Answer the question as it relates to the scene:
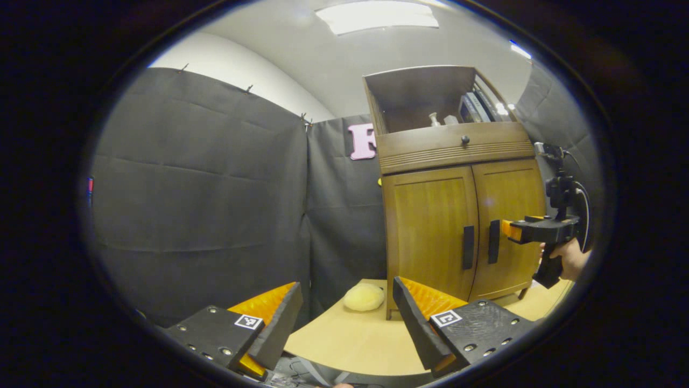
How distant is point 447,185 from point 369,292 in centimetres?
61.7

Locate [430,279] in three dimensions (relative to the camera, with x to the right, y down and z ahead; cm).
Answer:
(26.5, 29.1, 42.1)

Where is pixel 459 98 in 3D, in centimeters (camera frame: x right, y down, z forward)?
(64.1, -61.4, 64.1)

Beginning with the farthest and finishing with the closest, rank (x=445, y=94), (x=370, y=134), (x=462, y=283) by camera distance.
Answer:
(x=370, y=134)
(x=445, y=94)
(x=462, y=283)

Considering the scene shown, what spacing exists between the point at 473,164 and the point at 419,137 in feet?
0.641

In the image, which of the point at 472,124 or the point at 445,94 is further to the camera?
the point at 445,94

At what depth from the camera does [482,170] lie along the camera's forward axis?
37.5cm

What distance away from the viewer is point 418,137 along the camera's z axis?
1.578 feet

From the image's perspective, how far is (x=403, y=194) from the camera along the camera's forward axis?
1.605ft

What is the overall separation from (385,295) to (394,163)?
29.20 inches

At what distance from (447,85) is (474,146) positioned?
52.4 cm

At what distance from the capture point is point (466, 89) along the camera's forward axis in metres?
0.550

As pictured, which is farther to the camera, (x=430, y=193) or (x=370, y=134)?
(x=370, y=134)

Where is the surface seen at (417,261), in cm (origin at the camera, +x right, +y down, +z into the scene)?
(21.9, 22.0, 45.0)

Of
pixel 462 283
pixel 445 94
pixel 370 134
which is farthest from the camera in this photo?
pixel 370 134

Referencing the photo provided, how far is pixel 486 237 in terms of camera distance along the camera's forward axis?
34.9cm

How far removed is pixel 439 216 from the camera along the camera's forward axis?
0.434 meters

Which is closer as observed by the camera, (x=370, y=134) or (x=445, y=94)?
(x=445, y=94)

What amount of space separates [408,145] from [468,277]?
509 millimetres

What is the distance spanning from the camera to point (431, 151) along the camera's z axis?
1.501ft

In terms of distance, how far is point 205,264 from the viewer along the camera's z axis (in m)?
0.541

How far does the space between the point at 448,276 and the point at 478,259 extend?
108mm

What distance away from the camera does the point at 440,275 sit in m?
0.409
